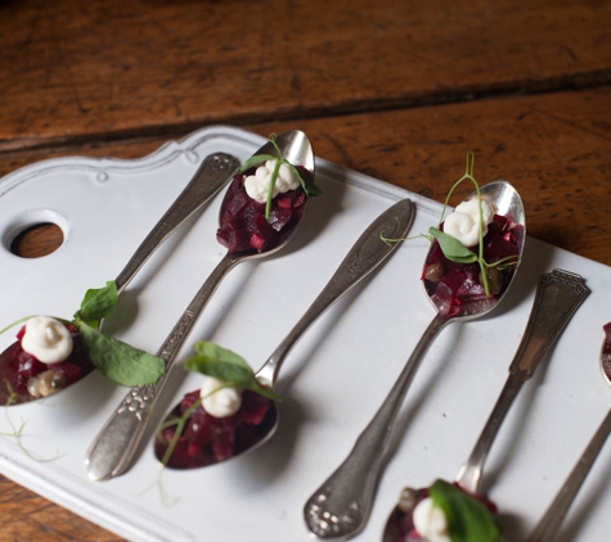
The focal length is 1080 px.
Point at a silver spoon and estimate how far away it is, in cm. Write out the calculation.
Pixel: (376, 438)
Edge pixels: (322, 538), (515, 189)
Apparent span = sqrt((515 - 322)^2 + (538 - 189)^2) = 399 px
Actual span ≈ 12.4 cm
Depth = focal length * actual span / apparent span = 1080 * 12.4 / 399 = 33.6 cm
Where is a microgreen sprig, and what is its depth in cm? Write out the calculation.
Pixel: (454, 243)
Edge pixels: (467, 153), (486, 296)
Apparent span = sqrt((486 - 467)^2 + (296 - 153)^2) = 144 px
Actual span ≈ 4.9 cm
Depth = focal length * actual span / apparent span = 1080 * 4.9 / 144 = 36.8 cm
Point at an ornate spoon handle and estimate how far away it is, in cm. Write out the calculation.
Pixel: (528, 357)
Edge pixels: (463, 486), (571, 272)
Apparent span = sqrt((571 - 463)^2 + (486 - 272)^2) = 240 px
Actual span ≈ 8.3 cm
Depth = focal length * actual span / apparent span = 1080 * 8.3 / 240 = 37.4 cm
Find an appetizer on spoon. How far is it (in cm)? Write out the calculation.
Pixel: (450, 302)
Edge pixels: (324, 538), (512, 186)
Apparent span = sqrt((512 - 324)^2 + (538 - 186)^2) = 399 px
Actual span ≈ 13.7 cm
Depth = focal length * actual span / apparent span = 1080 * 13.7 / 399 = 37.1 cm
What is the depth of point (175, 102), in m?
0.48
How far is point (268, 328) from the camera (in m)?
0.38
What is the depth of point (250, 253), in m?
0.39
